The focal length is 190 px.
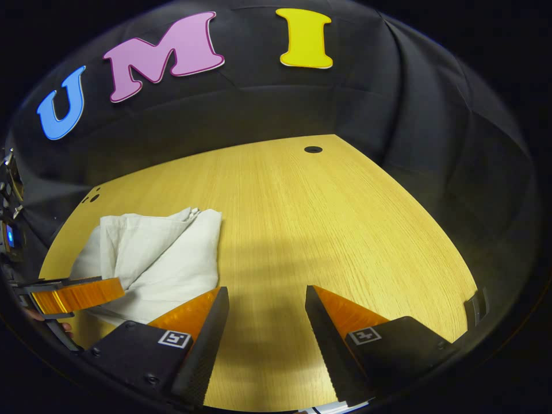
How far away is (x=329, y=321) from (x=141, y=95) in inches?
27.40

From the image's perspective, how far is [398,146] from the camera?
47.7cm

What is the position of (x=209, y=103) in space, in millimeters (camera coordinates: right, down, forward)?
(-200, -369, 465)

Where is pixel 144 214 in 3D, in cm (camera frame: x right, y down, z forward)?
(-32.8, 2.0, 37.7)

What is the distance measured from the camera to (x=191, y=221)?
0.923ft

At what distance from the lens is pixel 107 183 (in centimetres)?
55.2

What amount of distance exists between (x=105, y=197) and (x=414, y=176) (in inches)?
42.77

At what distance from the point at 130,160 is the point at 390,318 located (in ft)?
2.851

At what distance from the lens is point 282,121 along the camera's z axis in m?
0.582

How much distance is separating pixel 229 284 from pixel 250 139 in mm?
555

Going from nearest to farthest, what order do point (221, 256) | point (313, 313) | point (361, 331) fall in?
1. point (361, 331)
2. point (313, 313)
3. point (221, 256)

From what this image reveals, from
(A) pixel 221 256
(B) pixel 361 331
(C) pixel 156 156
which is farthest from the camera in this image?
(C) pixel 156 156

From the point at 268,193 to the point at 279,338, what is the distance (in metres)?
0.312

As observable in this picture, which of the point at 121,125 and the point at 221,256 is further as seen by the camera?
the point at 121,125

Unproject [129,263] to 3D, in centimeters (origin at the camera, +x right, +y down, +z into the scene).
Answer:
(-20.6, 9.1, 18.8)

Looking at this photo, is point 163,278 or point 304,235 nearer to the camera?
point 163,278

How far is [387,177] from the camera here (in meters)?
0.406

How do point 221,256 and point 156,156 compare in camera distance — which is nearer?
point 221,256

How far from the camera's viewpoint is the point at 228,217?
13.74 inches

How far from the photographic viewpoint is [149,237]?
22.1 centimetres

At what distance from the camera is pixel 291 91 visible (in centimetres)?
48.8

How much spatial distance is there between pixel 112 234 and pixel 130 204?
11.83 inches

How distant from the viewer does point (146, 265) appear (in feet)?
0.669
